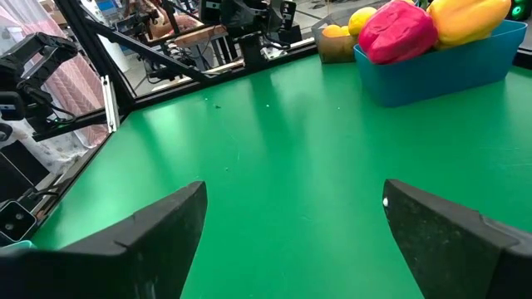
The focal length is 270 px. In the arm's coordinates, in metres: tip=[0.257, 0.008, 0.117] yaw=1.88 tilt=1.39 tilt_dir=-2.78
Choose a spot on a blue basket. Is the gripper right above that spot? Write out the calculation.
Blue basket: at (457, 69)
Going straight down, the gripper lands: below the picture
Offset right in the picture ≈ 0.237 m
Offset up in the picture ≈ 0.286 m
Picture right, in the arm's axes = (cos(yaw), sin(yaw)) = (cos(1.88), sin(1.88)) = (-0.304, 0.953)
Picture up, in the arm's axes = (-sin(yaw), cos(yaw)) = (-0.953, -0.304)
Move = offset right * picture right + offset up * picture up = 0.237 * (-0.304, 0.953) + 0.286 * (-0.953, -0.304) = (-0.345, 0.139) m
Goal = tip + move = (0.257, 0.008) + (-0.345, 0.139) = (-0.088, 0.147) m
Length of the move = sqrt((-0.345)^2 + 0.139^2) = 0.372 m
Lined up (within 0.02 m)? 0.372 >= 0.02, so no
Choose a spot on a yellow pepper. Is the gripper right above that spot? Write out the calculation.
Yellow pepper: at (466, 19)
Going straight down, the gripper lands: below the picture
Offset right in the picture ≈ 0.240 m
Offset up in the picture ≈ 0.282 m
Picture right, in the arm's axes = (cos(yaw), sin(yaw)) = (cos(1.88), sin(1.88)) = (-0.304, 0.953)
Picture up, in the arm's axes = (-sin(yaw), cos(yaw)) = (-0.953, -0.304)
Move = offset right * picture right + offset up * picture up = 0.240 * (-0.304, 0.953) + 0.282 * (-0.953, -0.304) = (-0.342, 0.143) m
Goal = tip + move = (0.257, 0.008) + (-0.342, 0.143) = (-0.085, 0.151) m
Length of the move = sqrt((-0.342)^2 + 0.143^2) = 0.371 m
Lined up (within 0.02 m)? 0.371 >= 0.02, so no
